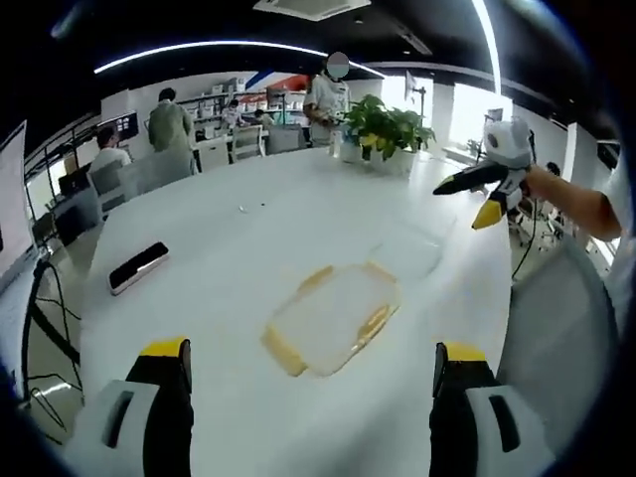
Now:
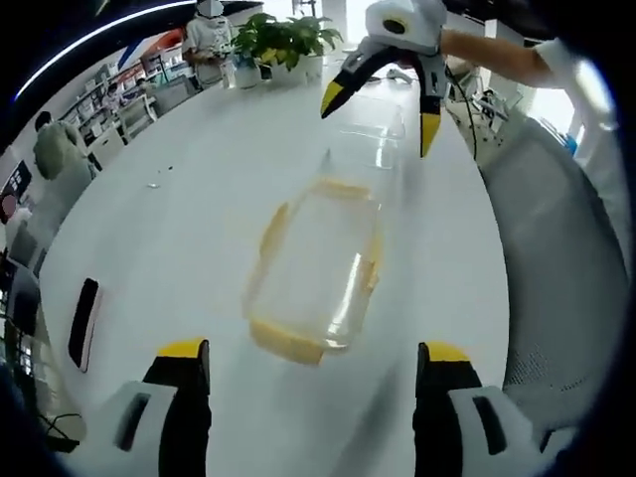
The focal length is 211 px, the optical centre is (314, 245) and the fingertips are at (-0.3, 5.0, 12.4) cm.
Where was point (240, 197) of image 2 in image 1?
[304, 249]
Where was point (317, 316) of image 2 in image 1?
[314, 346]
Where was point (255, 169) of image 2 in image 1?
[325, 234]
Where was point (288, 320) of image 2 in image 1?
[293, 339]
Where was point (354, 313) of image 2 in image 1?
[341, 355]
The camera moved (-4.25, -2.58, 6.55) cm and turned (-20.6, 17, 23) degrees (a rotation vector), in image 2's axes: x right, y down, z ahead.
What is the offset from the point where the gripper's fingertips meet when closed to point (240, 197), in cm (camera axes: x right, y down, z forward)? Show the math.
In image 1: (304, 249)
Lens distortion: too large to triangulate
Depth by eye ≈ 26.4 cm
Right of the camera ≈ -9.8 cm
Down from the camera ≈ -6.5 cm
From the fingertips = (right, down, depth) - fingertips = (-9.8, -6.5, 26.4) - (-0.3, 5.0, 12.4) = (-9.5, -11.5, 14.0) cm
Would the fingertips close on that exact spot? no
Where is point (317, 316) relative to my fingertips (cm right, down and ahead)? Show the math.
In image 1: (314, 346)
Lens distortion: too large to triangulate
Depth by eye ≈ 17.5 cm
Right of the camera ≈ 0.3 cm
Down from the camera ≈ 6.1 cm
From the fingertips = (right, down, depth) - fingertips = (0.3, 6.1, 17.5) - (-0.3, 5.0, 12.4) = (0.6, 1.1, 5.1) cm
Would the fingertips close on that exact spot? no
